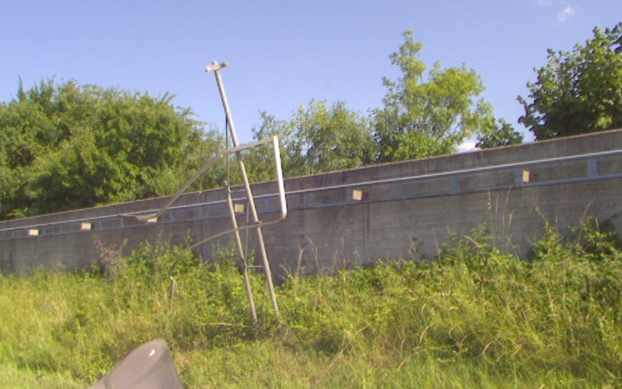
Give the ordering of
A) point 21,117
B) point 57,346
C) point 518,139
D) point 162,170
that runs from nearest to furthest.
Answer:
point 518,139 < point 57,346 < point 162,170 < point 21,117

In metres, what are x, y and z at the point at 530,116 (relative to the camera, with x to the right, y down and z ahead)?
(3.16, -1.06, 10.50)

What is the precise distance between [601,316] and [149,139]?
1262 centimetres

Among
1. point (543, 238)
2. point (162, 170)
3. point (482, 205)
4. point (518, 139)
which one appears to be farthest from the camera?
point (162, 170)

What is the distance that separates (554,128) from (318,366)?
184 inches

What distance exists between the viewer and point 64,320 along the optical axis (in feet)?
40.2

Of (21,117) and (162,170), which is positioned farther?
(21,117)

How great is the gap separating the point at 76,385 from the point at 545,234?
255 inches

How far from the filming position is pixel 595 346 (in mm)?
6665

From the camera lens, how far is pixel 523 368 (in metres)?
6.88

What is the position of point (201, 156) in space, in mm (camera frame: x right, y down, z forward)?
(-2873, -946, 18209)

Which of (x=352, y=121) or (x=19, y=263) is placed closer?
(x=352, y=121)

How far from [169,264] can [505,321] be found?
648cm

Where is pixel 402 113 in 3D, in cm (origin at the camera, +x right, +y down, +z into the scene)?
(158, -135, 1259)

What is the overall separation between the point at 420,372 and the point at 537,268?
1656mm

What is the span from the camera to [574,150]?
8269mm

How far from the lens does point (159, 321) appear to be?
432 inches

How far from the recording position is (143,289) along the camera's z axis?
11.9 meters

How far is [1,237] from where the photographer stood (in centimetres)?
1774

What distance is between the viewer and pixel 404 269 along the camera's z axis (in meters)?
9.28

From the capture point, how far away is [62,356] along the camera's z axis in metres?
10.8

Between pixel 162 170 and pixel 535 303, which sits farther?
pixel 162 170

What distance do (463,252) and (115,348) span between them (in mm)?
5650
